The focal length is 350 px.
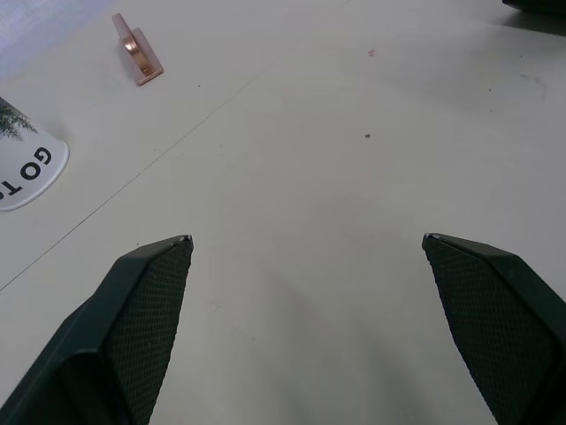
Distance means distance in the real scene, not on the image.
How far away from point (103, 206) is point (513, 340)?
0.840 feet

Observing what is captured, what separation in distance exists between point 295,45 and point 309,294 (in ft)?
0.74

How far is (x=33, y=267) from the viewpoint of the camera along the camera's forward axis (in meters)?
0.24

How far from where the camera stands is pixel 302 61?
10.78 inches

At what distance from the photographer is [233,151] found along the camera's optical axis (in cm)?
23.8

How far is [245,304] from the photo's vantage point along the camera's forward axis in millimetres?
157

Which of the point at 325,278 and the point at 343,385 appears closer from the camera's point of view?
the point at 343,385

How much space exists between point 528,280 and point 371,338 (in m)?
0.07

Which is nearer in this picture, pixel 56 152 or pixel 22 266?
pixel 22 266

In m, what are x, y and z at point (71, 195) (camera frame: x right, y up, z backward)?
(-0.167, 0.015, -0.277)

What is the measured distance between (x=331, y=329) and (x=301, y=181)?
0.09 meters

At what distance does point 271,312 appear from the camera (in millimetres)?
153

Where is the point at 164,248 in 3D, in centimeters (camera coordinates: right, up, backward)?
(-2.8, -0.8, -8.4)

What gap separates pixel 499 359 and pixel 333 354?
0.07m

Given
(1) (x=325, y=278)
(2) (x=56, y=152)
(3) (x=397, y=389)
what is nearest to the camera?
(3) (x=397, y=389)

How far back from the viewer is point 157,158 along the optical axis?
0.27 meters

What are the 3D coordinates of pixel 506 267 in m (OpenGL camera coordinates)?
(0.047, -0.011, -0.070)

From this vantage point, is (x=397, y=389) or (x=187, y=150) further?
(x=187, y=150)

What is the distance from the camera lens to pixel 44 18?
0.58 m

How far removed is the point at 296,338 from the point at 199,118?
7.83 inches

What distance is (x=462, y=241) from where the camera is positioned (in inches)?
3.51

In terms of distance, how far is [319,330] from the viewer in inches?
5.60

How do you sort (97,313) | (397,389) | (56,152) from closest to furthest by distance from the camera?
(97,313) → (397,389) → (56,152)
